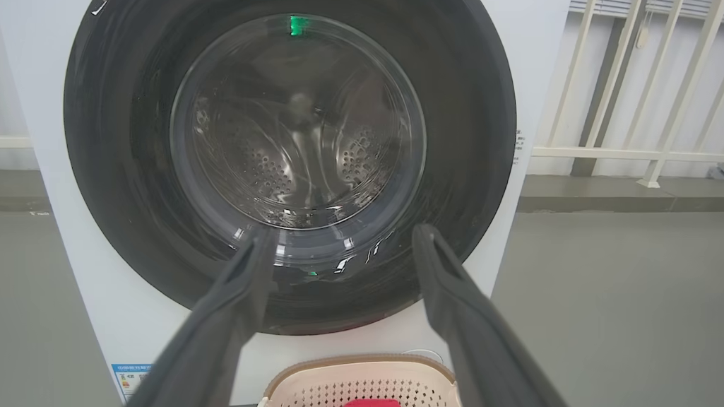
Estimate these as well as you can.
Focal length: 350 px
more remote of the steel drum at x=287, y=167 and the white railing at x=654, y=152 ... white railing
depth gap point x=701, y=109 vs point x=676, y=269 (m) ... 0.465
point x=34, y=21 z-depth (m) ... 0.289
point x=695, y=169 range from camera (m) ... 1.687
